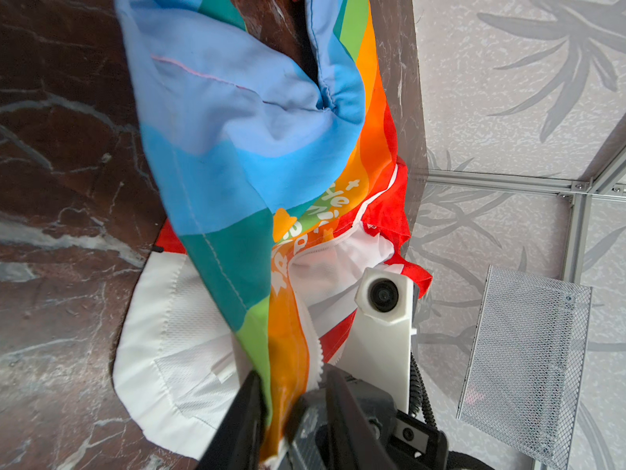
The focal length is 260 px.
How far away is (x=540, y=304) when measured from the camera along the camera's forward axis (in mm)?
688

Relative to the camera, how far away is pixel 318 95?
0.21 meters

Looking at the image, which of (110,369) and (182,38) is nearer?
(182,38)

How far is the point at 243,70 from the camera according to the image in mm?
146

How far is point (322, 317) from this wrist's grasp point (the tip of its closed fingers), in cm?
19.1

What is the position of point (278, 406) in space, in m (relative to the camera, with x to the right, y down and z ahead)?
(-0.011, 0.051, 0.083)

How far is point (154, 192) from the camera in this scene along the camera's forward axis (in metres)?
0.14

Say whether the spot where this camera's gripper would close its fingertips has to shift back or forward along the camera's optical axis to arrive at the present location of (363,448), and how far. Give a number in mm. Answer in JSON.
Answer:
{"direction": "back", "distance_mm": 31}

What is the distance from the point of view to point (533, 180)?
0.78 metres

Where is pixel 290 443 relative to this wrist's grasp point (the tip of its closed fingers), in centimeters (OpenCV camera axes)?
(-0.1, 1.9, 0.0)

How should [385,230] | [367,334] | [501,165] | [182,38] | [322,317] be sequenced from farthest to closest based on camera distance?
[501,165], [385,230], [322,317], [367,334], [182,38]

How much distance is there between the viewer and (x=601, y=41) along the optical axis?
44.9 centimetres

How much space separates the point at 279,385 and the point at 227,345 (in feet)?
0.40

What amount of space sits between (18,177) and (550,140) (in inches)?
34.85

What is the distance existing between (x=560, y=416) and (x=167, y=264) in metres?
0.85

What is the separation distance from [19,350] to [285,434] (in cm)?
11.9

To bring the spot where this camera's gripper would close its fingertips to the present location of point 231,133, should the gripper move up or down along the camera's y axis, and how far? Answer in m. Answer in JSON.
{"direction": "up", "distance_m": 0.102}

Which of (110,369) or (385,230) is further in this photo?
(385,230)

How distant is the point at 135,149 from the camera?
0.13 meters

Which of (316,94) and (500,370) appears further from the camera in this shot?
(500,370)

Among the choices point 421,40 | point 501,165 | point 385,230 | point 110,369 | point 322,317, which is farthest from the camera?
point 501,165

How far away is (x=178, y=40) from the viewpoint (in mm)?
116

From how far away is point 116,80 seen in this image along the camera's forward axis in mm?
117

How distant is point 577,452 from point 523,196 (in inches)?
22.40

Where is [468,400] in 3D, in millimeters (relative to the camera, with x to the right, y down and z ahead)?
(369, 370, 659)

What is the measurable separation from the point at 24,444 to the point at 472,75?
75.1 centimetres

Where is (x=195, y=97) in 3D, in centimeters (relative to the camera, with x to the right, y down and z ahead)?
(-5.9, -6.3, 12.6)
